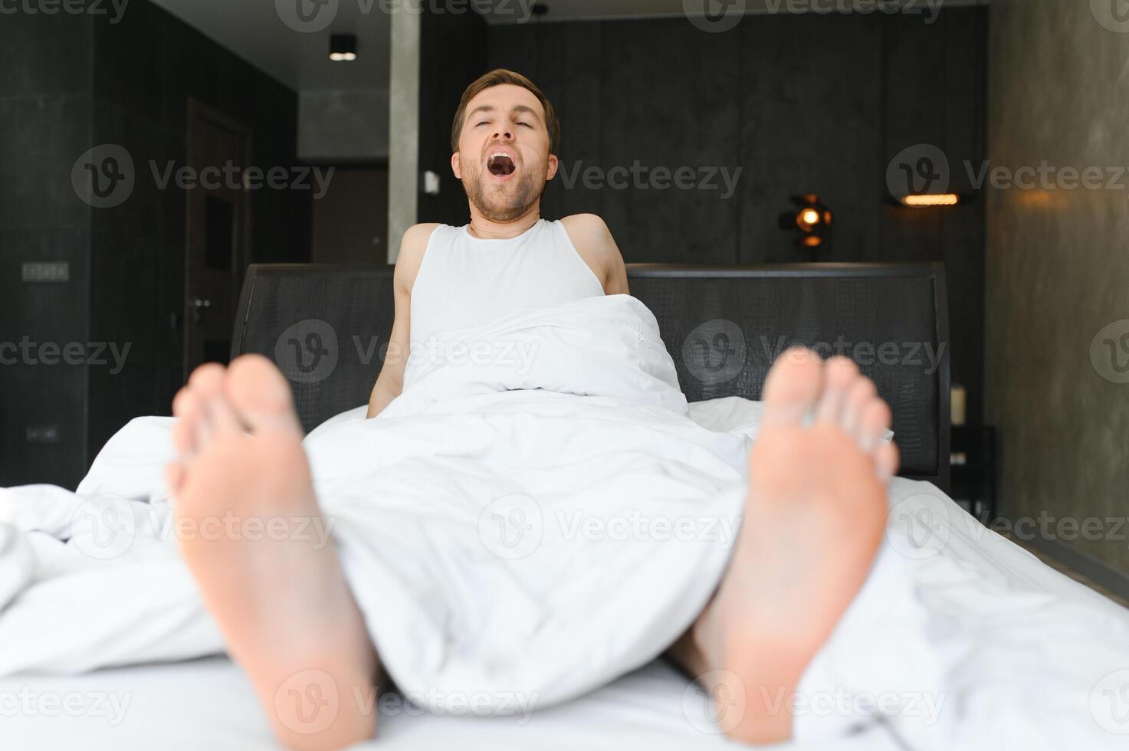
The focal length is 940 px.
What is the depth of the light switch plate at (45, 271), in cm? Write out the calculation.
Endpoints: (21, 271), (69, 271)
Real size ≈ 22.6 cm
Size in the image = 69 − 21 = 48 px
Depth = focal length × real size / size in the image = 940 × 22.6 / 48 = 442.6 cm
